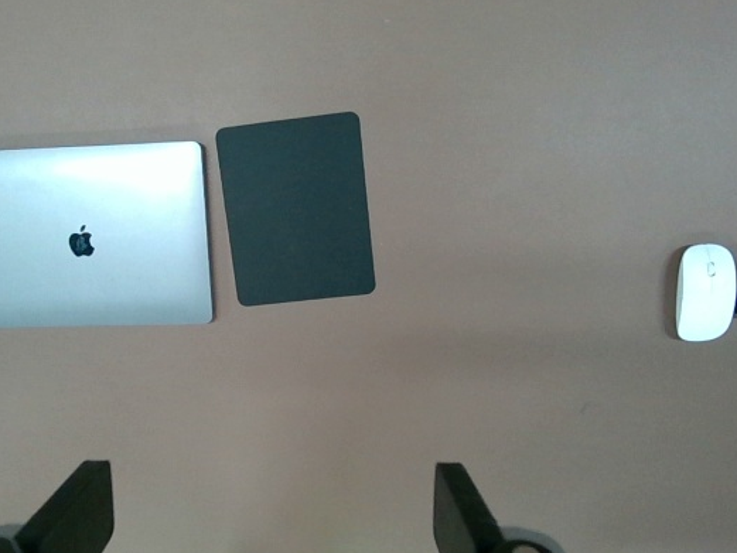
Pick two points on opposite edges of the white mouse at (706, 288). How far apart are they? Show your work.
Actual span ~ 10.9 cm
Opposite edges: (706, 245), (706, 340)
Span in pixels = 340 - 245 = 95 px
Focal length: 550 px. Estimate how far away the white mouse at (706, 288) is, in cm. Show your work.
Distance from the camera = focal length * actual span / span in pixels = 550 * 10.9 / 95 = 63.1 cm
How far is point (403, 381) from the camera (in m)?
0.661
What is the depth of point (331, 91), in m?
0.606
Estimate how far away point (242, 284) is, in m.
0.648
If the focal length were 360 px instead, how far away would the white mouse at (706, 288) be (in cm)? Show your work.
Distance from the camera = focal length * actual span / span in pixels = 360 * 10.9 / 95 = 41.3 cm
